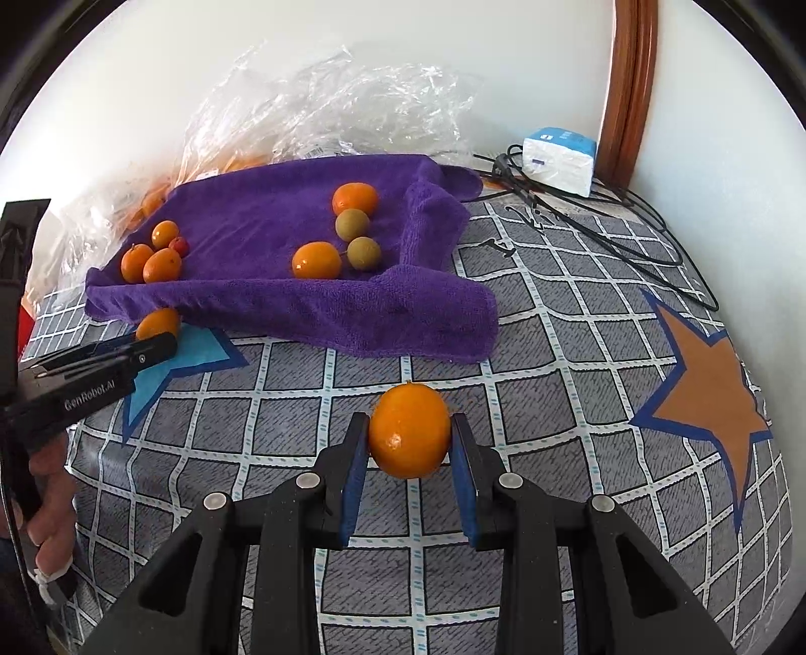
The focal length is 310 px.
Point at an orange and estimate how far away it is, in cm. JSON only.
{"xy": [409, 423], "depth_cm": 10.2}
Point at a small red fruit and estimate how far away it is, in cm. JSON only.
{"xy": [177, 244], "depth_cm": 23.3}
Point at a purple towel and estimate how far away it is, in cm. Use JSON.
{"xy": [245, 223], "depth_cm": 26.7}
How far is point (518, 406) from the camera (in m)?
0.15
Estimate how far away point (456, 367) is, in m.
0.17
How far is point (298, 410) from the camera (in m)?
0.15
